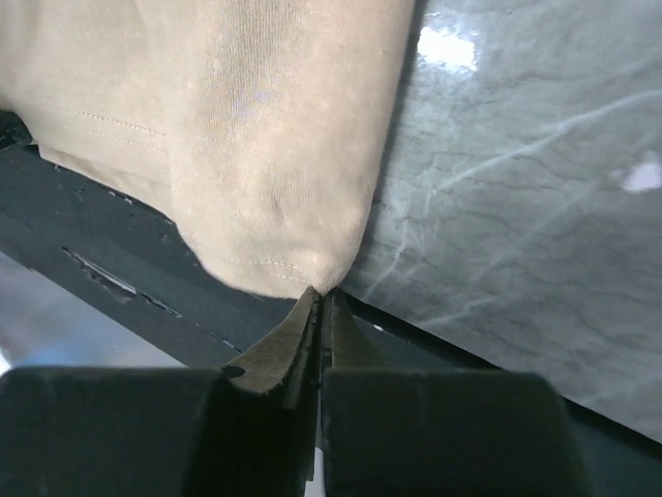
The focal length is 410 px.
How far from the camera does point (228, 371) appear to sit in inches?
2.99

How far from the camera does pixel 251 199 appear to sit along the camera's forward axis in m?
0.128

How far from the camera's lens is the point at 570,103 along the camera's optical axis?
82 millimetres

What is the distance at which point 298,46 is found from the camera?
98 millimetres

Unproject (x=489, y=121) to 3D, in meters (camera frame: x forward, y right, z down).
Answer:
(0.092, 0.034, -0.028)

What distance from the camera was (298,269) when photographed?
0.457 feet

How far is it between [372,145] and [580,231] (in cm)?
5.4

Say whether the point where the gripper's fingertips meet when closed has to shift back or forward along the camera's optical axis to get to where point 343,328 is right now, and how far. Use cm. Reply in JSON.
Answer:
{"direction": "back", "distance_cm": 4.8}

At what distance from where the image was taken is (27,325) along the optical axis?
422mm

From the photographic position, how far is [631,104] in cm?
7.7

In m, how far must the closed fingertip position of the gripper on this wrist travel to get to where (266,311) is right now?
0.041

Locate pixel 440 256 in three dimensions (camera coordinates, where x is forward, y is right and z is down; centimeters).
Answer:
(11.9, 2.9, 0.3)

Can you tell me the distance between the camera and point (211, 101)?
11.8cm

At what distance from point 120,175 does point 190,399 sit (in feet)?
0.553

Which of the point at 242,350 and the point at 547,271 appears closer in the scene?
the point at 547,271

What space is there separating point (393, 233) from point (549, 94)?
0.056 meters

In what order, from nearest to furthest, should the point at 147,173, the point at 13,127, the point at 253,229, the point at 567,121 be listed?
the point at 567,121 < the point at 253,229 < the point at 147,173 < the point at 13,127

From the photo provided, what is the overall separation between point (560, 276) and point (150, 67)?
13.5cm

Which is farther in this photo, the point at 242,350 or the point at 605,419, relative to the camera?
the point at 242,350

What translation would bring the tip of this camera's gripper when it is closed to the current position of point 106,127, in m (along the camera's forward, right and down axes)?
(0.006, -0.084, -0.064)

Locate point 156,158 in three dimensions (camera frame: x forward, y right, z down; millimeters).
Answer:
(150, -68, -32)

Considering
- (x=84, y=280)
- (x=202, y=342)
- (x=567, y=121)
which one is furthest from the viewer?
(x=84, y=280)

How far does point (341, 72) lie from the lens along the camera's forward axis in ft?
0.315

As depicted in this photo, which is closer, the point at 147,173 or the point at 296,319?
the point at 296,319

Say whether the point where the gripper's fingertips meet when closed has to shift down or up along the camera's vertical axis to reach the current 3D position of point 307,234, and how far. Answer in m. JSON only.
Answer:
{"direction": "up", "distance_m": 0.022}

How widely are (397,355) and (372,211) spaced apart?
0.059m

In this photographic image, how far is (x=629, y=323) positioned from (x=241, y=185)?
0.114 metres
